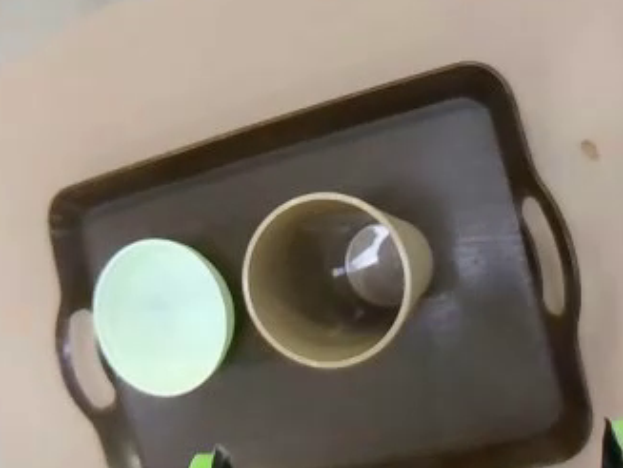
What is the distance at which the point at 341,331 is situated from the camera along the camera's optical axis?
17.82 inches

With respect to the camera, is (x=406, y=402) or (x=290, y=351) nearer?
(x=290, y=351)

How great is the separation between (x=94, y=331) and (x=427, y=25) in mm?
361

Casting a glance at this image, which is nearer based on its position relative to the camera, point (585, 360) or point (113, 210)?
point (585, 360)

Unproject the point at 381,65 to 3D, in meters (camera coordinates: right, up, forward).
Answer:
(0.051, 0.123, 0.494)

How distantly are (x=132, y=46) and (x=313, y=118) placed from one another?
0.553 feet

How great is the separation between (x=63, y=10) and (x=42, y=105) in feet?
3.515

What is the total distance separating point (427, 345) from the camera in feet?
1.609

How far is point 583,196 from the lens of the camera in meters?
0.465

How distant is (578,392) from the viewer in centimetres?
46.6

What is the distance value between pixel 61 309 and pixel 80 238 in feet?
0.207

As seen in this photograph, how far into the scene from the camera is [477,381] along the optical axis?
1.584ft

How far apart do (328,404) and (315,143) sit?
7.64 inches

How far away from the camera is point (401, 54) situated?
1.611ft

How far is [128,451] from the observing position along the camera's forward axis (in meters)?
0.546

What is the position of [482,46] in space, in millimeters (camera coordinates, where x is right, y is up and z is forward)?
(123, 136, 478)

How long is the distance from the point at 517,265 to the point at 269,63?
0.237 metres

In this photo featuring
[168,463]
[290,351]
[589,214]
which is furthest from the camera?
[168,463]

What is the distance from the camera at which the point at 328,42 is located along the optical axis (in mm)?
503

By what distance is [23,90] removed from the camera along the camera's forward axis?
566 millimetres

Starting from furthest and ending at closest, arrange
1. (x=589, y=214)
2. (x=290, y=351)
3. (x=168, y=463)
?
1. (x=168, y=463)
2. (x=589, y=214)
3. (x=290, y=351)

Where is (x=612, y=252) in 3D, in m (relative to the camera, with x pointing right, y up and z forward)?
(0.214, -0.014, 0.461)
